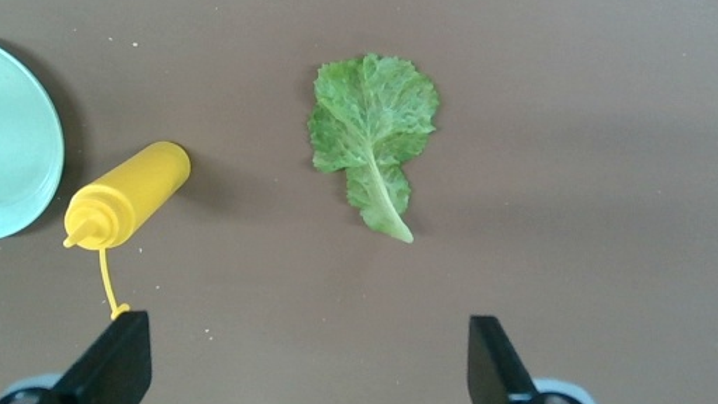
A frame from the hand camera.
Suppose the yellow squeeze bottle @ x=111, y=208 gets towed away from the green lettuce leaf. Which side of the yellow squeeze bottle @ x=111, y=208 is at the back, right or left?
Right
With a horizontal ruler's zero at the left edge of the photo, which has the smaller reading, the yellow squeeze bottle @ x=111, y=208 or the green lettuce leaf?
The yellow squeeze bottle
